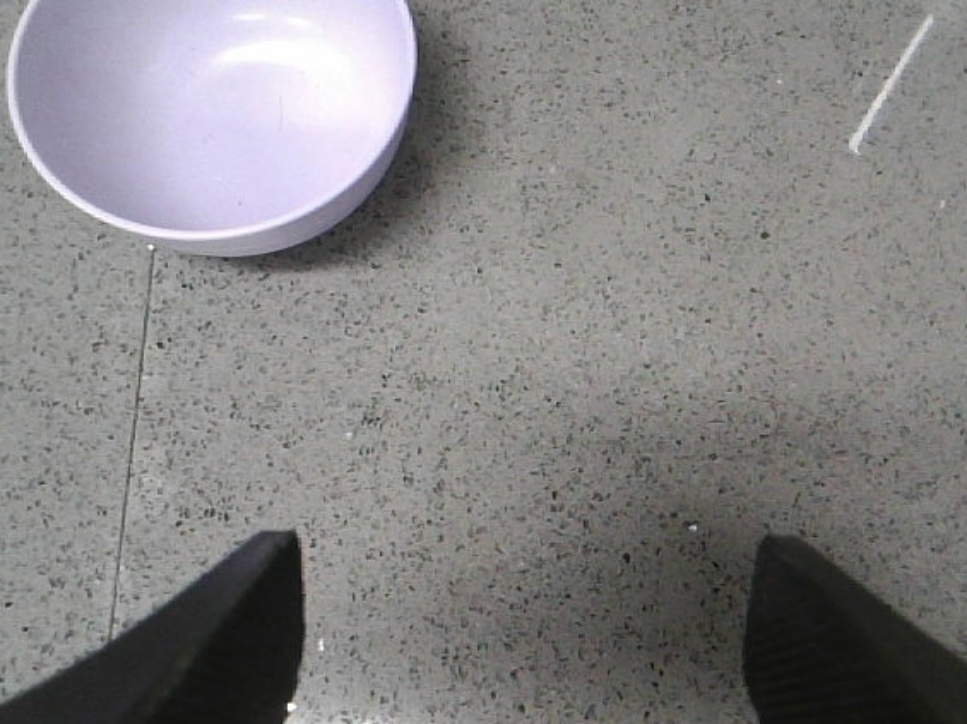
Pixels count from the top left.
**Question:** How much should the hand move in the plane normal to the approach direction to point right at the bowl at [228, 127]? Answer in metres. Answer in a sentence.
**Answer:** To center the bowl at [228, 127] on the tool axis, the gripper moves 0.115 m to the left and 0.045 m up.

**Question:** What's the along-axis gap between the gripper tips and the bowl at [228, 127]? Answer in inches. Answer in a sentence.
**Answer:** The along-axis distance from the fingertips to the bowl at [228, 127] works out to 9.6 in.

